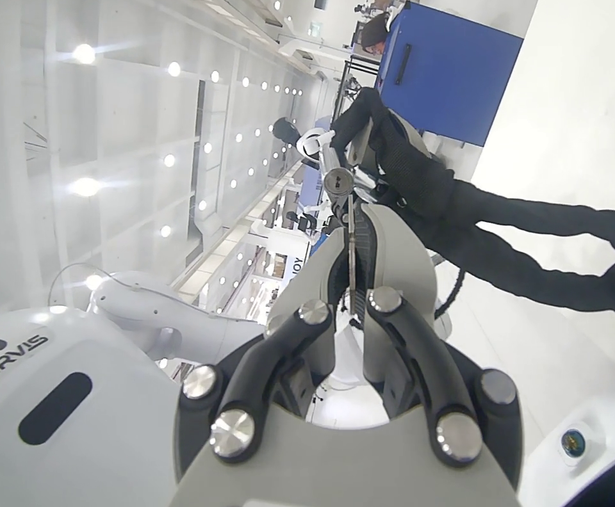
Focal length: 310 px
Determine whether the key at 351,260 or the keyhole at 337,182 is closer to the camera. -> The key
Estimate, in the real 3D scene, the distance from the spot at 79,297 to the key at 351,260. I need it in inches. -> 182.2 in
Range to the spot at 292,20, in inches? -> 230.2 in
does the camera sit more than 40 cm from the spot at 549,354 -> Yes
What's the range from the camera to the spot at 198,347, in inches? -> 20.3 in
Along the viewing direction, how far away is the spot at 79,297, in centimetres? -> 384.4 cm
